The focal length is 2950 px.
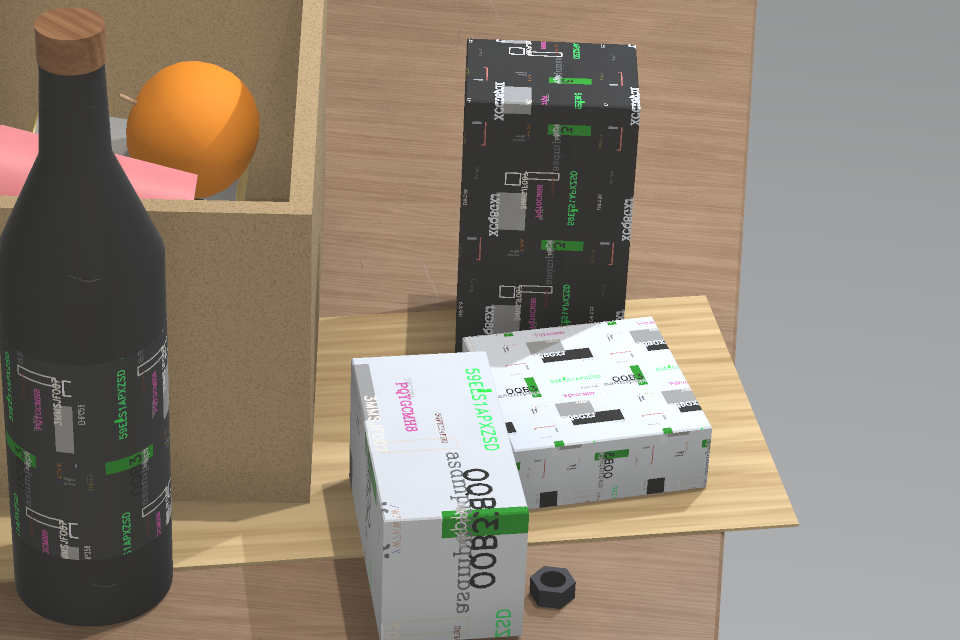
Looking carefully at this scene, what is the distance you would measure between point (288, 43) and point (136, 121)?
0.491 ft

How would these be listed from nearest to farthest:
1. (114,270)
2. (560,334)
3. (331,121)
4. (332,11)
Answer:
(114,270), (560,334), (331,121), (332,11)

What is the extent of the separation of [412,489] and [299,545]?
0.345 ft

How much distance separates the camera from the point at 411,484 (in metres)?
1.376

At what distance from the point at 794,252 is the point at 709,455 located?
1.696 m

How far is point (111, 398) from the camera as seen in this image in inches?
52.31

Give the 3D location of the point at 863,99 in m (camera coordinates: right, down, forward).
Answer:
(0.449, -0.258, 3.459)

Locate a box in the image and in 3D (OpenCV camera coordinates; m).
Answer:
(545, 184), at (0.034, -0.070, 1.528)

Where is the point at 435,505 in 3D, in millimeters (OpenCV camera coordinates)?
(-21, 86, 1364)

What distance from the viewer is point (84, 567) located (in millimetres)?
1378

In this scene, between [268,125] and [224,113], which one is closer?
[224,113]

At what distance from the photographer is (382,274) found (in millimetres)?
1667

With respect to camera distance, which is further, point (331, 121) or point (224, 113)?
point (331, 121)

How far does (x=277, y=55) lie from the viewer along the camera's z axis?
1.670 m

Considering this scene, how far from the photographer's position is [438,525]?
4.457ft

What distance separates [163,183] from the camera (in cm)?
149.3

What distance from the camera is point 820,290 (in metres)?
3.110

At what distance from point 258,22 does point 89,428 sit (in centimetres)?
39.3
